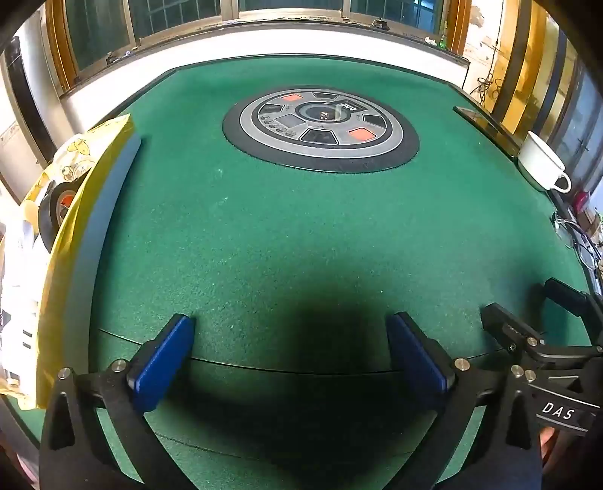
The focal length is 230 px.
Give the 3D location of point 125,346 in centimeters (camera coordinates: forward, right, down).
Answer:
(10.7, -10.1, 6.0)

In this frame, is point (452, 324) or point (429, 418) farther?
point (452, 324)

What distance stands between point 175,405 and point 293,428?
6.2 centimetres

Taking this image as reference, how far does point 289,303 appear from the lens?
126 mm

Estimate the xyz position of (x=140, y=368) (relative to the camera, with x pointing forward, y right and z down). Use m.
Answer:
(0.065, -0.056, 0.045)

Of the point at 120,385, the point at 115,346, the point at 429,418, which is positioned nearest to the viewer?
the point at 120,385

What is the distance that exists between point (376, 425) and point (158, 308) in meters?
0.138

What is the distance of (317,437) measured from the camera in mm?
84

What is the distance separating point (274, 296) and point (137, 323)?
0.088 meters

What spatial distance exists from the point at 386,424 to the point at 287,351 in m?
0.067

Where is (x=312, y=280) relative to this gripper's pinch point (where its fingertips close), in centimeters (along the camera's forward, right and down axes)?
(0.3, 1.3, -1.6)

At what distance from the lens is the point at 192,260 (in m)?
0.140

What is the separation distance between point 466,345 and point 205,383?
0.154 m

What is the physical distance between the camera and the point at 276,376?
10.3 centimetres

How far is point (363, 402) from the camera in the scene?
0.093 meters

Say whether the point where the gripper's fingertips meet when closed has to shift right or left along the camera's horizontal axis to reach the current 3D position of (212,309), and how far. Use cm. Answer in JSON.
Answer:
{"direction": "left", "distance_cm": 4.4}

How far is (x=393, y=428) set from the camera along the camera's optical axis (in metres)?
0.083

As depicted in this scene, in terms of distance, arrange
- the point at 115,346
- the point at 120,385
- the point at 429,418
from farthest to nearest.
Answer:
the point at 115,346 → the point at 429,418 → the point at 120,385

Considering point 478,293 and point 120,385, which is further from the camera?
point 478,293

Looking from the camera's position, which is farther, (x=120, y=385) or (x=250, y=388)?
(x=250, y=388)

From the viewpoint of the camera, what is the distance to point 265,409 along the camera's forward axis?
0.304ft

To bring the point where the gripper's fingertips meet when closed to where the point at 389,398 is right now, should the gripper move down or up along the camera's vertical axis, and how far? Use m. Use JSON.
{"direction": "down", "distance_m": 0.043}

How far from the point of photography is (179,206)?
0.165 meters

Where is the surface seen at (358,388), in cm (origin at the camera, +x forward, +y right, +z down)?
(9.8, 3.4, 7.0)

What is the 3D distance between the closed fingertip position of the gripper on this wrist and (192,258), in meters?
0.070

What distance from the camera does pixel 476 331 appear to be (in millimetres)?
109
